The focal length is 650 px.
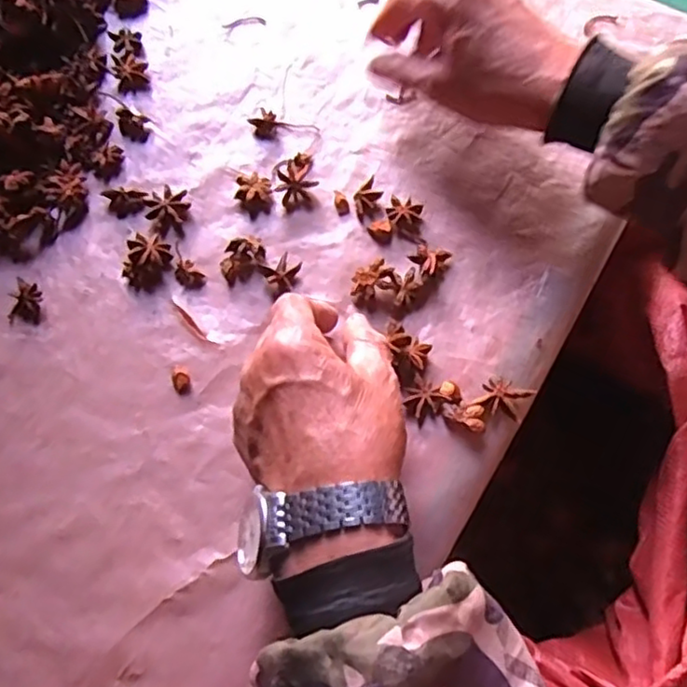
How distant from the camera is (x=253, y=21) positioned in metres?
0.495

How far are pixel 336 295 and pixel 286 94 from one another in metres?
0.166

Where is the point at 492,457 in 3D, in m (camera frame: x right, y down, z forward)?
(0.084, 0.064, 0.371)

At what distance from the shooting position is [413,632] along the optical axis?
24.0 cm

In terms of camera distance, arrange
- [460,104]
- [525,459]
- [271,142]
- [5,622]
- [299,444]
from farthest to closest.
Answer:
[525,459], [271,142], [460,104], [5,622], [299,444]

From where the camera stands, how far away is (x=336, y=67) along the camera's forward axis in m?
0.479

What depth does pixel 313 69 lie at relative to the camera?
18.85 inches

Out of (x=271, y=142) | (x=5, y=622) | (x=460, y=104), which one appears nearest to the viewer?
(x=5, y=622)

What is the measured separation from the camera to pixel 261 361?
0.314 meters

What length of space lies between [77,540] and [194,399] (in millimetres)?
97

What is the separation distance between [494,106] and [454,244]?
3.45 inches

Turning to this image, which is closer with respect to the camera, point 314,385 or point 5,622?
point 314,385

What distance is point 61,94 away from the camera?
454 mm

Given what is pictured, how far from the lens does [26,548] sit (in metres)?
0.350

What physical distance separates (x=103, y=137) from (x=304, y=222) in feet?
0.521

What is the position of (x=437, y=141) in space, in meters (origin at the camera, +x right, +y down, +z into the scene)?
(0.065, -0.140, 0.452)

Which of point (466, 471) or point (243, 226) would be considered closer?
point (466, 471)

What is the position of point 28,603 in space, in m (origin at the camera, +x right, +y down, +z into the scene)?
(-0.164, 0.135, 0.340)

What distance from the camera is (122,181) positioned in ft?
1.450

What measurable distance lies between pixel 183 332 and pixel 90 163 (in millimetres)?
146

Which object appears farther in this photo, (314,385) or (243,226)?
(243,226)

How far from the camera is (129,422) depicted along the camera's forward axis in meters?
0.376

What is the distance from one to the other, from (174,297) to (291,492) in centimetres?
17.3
